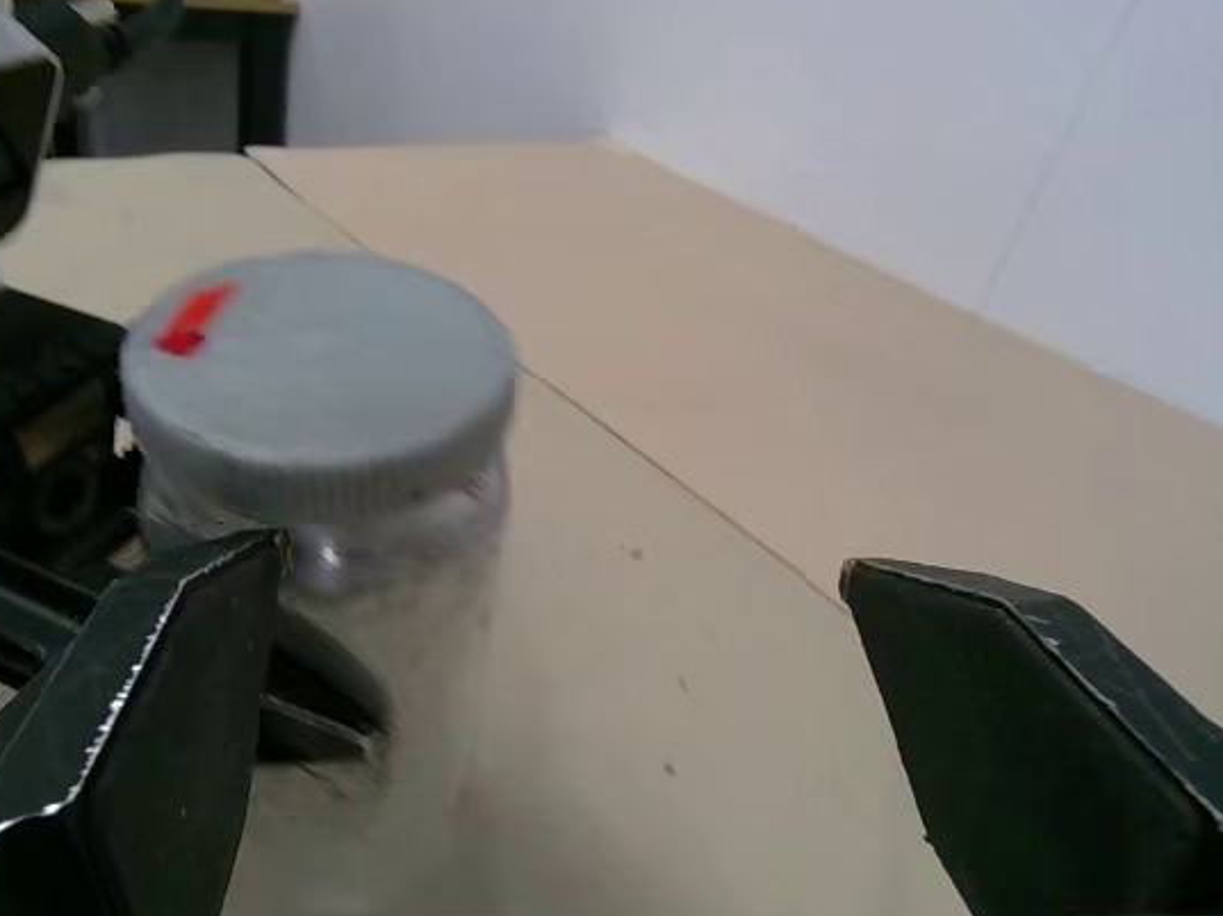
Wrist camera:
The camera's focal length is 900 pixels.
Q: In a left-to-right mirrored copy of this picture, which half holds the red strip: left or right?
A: right
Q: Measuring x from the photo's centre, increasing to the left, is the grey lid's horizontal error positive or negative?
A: positive
